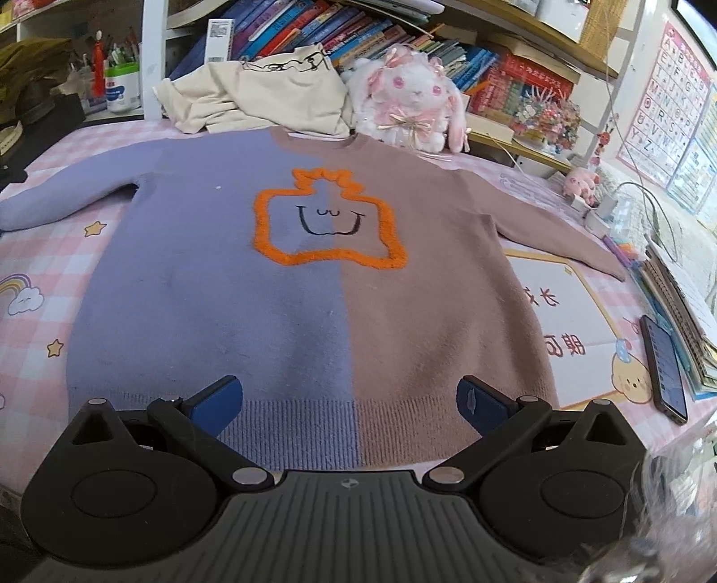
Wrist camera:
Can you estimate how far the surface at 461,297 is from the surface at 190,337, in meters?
0.215 meters.
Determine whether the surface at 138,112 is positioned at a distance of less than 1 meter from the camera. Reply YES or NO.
YES.
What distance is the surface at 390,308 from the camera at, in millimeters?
249 millimeters.
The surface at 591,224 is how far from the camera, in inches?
19.3 inches.
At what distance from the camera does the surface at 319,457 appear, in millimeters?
164 millimeters.
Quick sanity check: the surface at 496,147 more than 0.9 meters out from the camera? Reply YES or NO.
NO.
